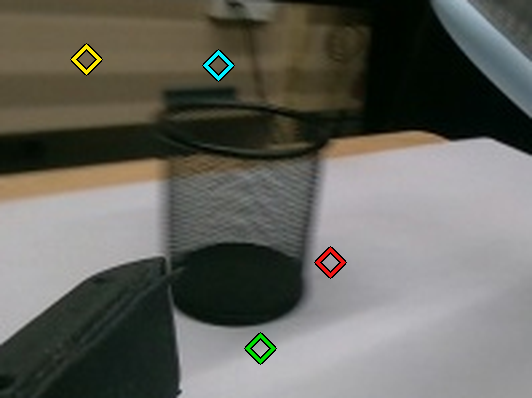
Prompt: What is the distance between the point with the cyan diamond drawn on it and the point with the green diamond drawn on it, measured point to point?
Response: 140.4 cm

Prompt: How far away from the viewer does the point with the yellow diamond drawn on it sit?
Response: 146.9 cm

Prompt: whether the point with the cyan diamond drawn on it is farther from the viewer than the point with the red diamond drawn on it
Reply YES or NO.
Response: YES

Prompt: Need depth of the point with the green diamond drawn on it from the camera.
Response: 29.5 cm

